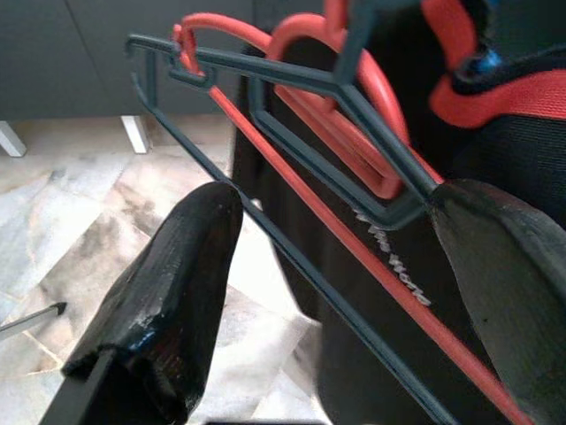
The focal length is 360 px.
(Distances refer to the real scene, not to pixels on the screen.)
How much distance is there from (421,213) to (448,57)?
0.151 ft

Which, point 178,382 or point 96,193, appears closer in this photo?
point 178,382

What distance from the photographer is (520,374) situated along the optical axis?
69 mm

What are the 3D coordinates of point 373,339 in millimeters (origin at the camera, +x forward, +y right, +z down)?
(151, 38, 55)

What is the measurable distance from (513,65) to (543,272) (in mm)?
62

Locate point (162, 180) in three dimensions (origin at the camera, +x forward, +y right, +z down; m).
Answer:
(1.076, -0.369, -0.090)

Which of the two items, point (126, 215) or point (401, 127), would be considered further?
point (126, 215)

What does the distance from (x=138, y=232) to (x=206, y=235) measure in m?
0.973

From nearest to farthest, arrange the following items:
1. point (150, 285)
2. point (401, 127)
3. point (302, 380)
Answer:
point (150, 285)
point (401, 127)
point (302, 380)

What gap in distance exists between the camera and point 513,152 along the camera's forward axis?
0.321 feet

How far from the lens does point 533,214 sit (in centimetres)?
7.1

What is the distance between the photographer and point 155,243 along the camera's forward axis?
69 millimetres

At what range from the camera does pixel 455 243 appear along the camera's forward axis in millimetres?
89

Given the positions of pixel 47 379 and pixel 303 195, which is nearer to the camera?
pixel 303 195

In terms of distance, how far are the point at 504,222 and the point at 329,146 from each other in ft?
0.287

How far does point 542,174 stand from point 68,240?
1075 mm

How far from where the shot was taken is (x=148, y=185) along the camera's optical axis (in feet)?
3.495

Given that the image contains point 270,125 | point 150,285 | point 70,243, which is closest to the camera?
point 150,285

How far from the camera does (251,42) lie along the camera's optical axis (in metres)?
0.156

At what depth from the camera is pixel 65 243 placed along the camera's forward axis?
943 millimetres

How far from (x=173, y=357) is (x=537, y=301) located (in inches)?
2.52

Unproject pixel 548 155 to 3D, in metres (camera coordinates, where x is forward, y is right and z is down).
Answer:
(0.092, 0.069, -0.014)

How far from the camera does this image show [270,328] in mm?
813
